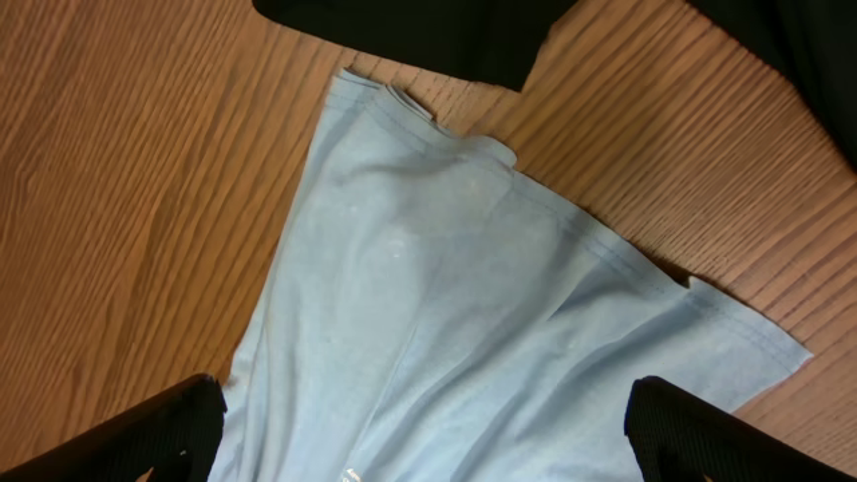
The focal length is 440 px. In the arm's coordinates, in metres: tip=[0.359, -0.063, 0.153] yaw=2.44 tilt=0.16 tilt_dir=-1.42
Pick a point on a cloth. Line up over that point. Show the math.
Cloth: pixel (465, 320)
Spot straight below the gripper: (461, 213)
Offset right in the image ≈ 0.005 m
Offset up in the image ≈ -0.068 m
Image right, in the arm's axes = (cos(yaw), sin(yaw)) = (cos(2.44), sin(2.44)) = (-0.764, 0.645)
Image up, in the arm's axes = (-sin(yaw), cos(yaw)) = (-0.645, -0.764)
Move = offset right × image right + offset up × image up = 0.005 × (-0.764, 0.645) + (-0.068) × (-0.645, -0.764) = (0.040, 0.055) m
Target = tip + move = (0.359, -0.063) + (0.040, 0.055) = (0.399, -0.008) m
Distance to move = √(0.040² + 0.055²) = 0.068 m
Lined up already (within 0.02 m)? 0.068 ≥ 0.02, so no
